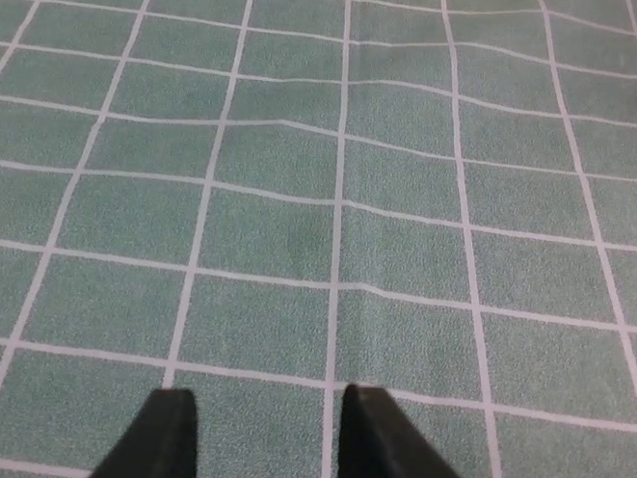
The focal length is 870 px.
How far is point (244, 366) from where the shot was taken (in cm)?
26.8

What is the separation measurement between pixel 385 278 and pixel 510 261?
0.157 feet

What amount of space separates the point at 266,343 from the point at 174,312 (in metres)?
0.031

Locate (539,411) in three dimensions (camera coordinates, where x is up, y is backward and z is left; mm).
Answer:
(-52, -273, -66)

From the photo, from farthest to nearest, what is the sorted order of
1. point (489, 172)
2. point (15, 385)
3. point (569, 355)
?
point (489, 172), point (569, 355), point (15, 385)

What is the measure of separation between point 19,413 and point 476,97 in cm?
24.0

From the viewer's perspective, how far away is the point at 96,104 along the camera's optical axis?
349mm

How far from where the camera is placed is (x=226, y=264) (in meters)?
0.296

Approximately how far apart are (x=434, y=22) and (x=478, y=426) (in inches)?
9.11

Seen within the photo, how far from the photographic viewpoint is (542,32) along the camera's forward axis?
43.7 centimetres

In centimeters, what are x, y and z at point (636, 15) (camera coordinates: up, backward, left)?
(11.4, -46.2, -16.1)

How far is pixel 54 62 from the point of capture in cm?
36.5

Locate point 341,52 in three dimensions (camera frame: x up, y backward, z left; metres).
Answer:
(0.086, -0.400, -0.010)

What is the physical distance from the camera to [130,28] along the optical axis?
0.392 m

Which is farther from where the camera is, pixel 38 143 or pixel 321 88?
pixel 321 88

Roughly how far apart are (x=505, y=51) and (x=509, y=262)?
0.467 feet

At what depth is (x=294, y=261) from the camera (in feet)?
0.991

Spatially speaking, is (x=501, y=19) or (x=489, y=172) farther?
(x=501, y=19)

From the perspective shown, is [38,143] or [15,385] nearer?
[15,385]

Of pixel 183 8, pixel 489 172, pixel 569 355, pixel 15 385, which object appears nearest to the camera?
pixel 15 385

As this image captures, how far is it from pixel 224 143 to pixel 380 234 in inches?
2.89

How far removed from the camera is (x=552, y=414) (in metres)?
0.273

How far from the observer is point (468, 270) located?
31.2 centimetres
